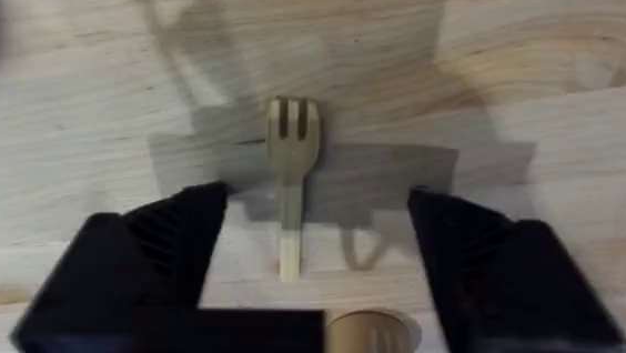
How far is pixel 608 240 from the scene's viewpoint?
219mm

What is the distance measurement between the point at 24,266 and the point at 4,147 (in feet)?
0.282

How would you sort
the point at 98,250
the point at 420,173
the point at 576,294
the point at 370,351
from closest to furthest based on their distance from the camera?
the point at 576,294
the point at 98,250
the point at 420,173
the point at 370,351

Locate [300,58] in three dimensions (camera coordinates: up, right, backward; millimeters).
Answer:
(50, -5, -169)

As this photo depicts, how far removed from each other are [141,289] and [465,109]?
14.7 centimetres

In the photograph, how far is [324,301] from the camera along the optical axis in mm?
254

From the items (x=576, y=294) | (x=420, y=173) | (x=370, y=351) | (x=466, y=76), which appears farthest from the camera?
(x=370, y=351)

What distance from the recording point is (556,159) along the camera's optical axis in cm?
19.2

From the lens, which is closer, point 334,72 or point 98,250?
point 98,250

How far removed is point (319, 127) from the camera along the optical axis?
183 mm

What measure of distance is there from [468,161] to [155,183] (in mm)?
156

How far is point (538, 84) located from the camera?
17.2 cm

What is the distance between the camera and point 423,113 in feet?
0.595

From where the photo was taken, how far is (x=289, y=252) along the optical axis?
0.227m

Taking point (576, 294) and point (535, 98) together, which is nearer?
point (576, 294)

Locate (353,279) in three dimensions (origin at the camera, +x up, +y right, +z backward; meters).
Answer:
(-0.061, 0.024, -0.243)

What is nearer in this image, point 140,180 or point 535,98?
point 535,98

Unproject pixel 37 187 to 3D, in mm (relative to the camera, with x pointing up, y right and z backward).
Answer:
(-5, -143, -211)

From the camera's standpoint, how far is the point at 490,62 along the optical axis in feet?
0.550

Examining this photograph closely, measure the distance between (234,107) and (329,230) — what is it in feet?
0.278

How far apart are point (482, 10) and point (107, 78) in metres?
0.159

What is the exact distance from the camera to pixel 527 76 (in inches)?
6.70
